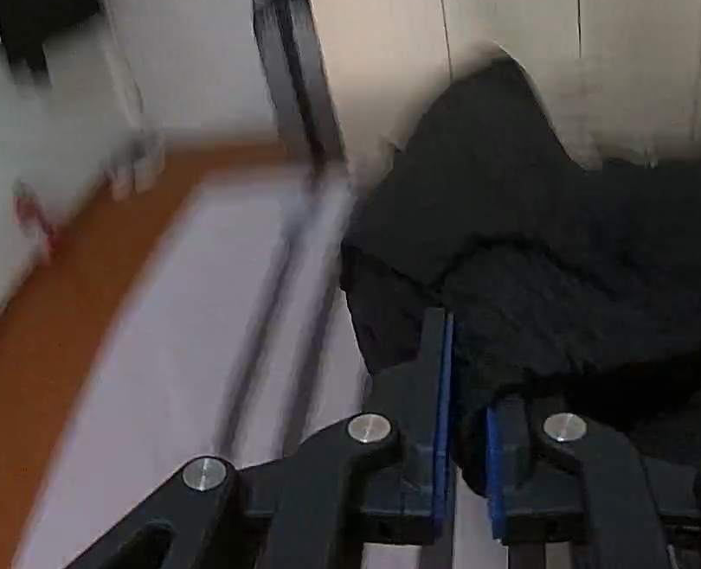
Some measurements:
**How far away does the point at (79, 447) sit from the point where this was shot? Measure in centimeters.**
81.5 centimeters

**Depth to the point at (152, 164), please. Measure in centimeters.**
284.9 centimeters

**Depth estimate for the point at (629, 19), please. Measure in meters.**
1.195 meters

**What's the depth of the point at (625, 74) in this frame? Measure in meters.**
1.308 meters

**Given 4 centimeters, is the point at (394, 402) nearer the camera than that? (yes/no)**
no

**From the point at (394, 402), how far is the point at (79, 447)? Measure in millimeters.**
913 millimeters

